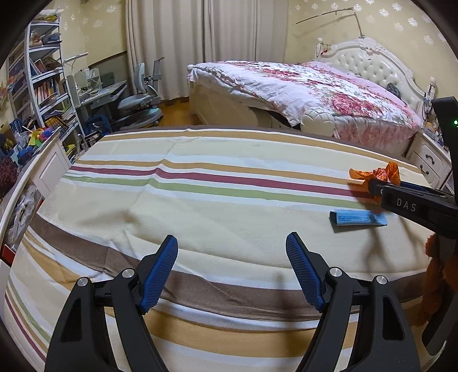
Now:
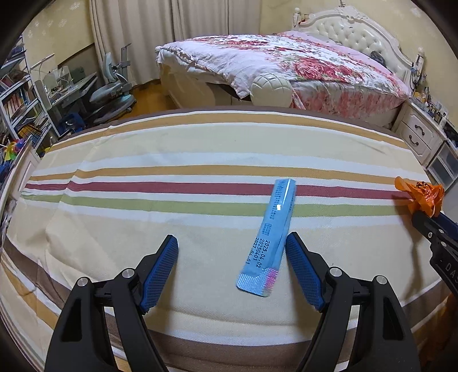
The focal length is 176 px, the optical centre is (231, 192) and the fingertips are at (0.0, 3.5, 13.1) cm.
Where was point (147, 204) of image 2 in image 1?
[266, 195]
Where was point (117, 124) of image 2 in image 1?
[197, 128]
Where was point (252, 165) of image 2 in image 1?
[330, 177]
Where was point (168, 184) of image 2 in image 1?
[279, 182]
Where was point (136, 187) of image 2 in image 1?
[249, 181]
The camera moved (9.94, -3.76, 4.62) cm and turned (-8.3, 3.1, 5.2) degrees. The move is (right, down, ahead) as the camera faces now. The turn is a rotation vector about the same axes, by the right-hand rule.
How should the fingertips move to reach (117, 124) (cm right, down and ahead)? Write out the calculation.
In image 1: (197, 128)
Lens distortion: too large to triangulate
Depth by eye ≈ 23.2 cm
Right of the camera ≈ -19.0 cm
Down from the camera ≈ -11.3 cm
From the fingertips = (right, down, depth) − fingertips = (-19.0, -11.3, 23.2) − (0.0, 3.5, 13.1) = (-19.0, -14.8, 10.1) cm
Is that point where the fingertips would close? no
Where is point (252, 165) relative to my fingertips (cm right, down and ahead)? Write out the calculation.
In image 1: (330, 177)
Lens distortion: too large to triangulate
Depth by eye ≈ 16.2 cm
Right of the camera = (x − centre x) × depth / focal length = (252 − 231) × 16.2 / 176 = 1.9 cm
Down from the camera = (y − centre y) × depth / focal length = (165 − 192) × 16.2 / 176 = -2.5 cm
From the fingertips = (right, down, depth) − fingertips = (1.9, -2.5, 16.2) − (0.0, 3.5, 13.1) = (1.9, -6.0, 3.1) cm
Is that point where the fingertips would close? no
